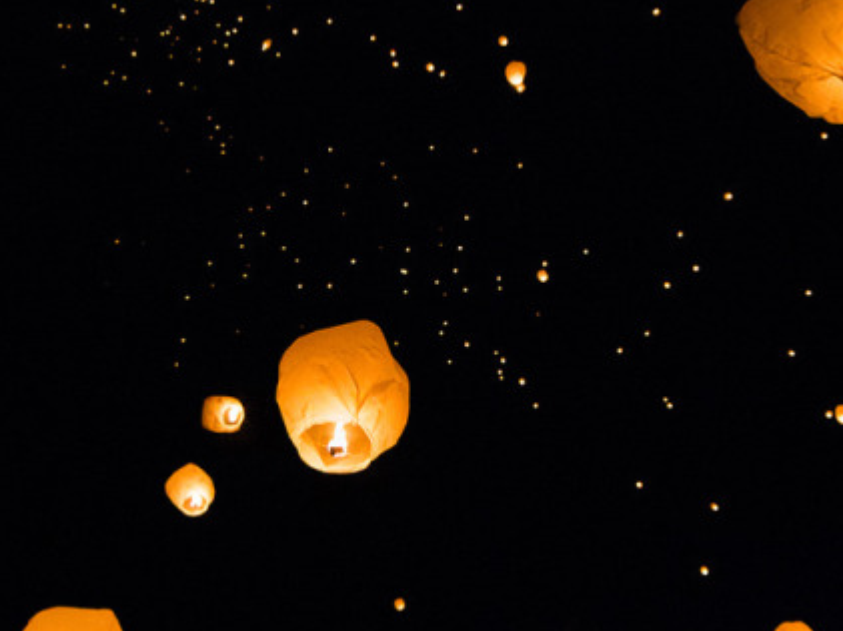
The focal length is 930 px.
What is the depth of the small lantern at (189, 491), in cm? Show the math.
Edges: (172, 473), (209, 510)
True span ≈ 21.4 cm
Span in pixels = sqrt((209 - 172)^2 + (510 - 473)^2) = 52 px
Distance from the camera = focal length * true span / span in pixels = 930 * 21.4 / 52 = 382.7 cm
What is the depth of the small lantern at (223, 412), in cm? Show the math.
Edges: (201, 415), (245, 415)
True span ≈ 19.7 cm
Span in pixels = 245 - 201 = 44 px
Distance from the camera = focal length * true span / span in pixels = 930 * 19.7 / 44 = 416.4 cm
